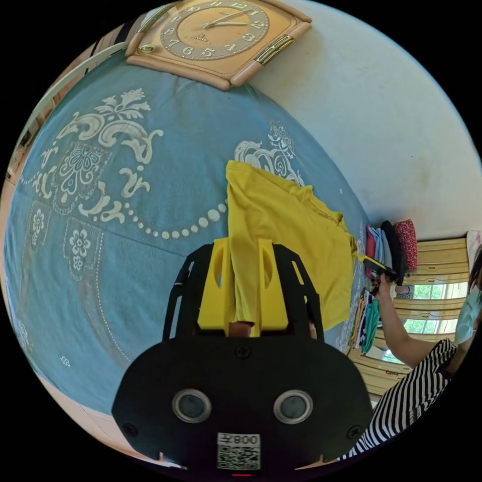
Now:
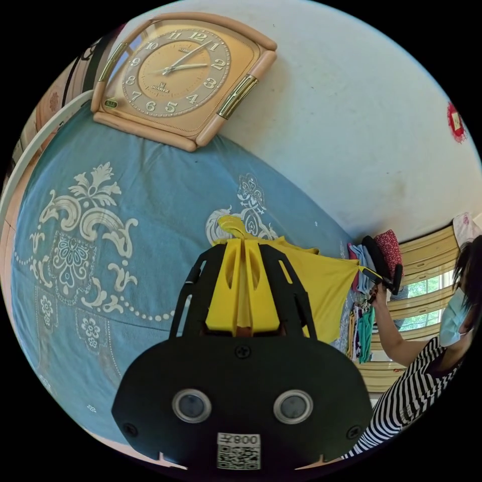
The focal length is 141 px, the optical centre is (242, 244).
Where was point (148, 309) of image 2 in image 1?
[156, 222]
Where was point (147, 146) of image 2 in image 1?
[181, 80]
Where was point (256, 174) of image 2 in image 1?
[286, 124]
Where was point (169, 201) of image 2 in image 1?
[199, 121]
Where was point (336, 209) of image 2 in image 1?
[359, 184]
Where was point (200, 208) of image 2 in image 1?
[230, 134]
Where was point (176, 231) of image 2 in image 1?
[204, 147]
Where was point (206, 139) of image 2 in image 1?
[241, 80]
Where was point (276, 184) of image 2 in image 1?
[305, 139]
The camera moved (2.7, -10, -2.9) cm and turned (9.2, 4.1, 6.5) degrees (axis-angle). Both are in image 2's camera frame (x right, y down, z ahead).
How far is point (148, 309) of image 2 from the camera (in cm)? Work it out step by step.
In image 1: (156, 222)
Lens distortion: too large to triangulate
Depth ≈ 19.5 cm
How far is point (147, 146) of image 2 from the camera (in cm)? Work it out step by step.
In image 1: (181, 80)
Lens distortion: too large to triangulate
Depth ≈ 24.1 cm
